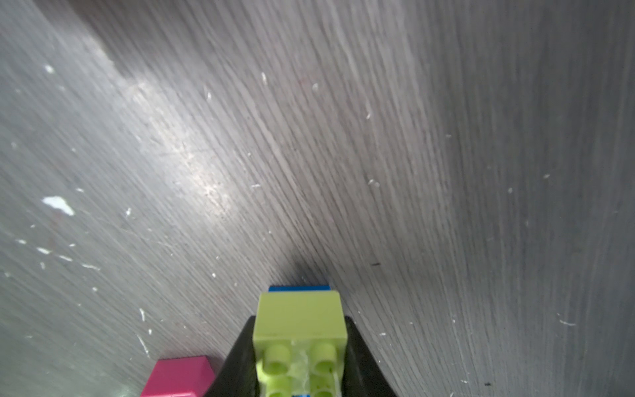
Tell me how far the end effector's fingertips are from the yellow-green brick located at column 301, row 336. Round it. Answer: Distance is 2 cm.
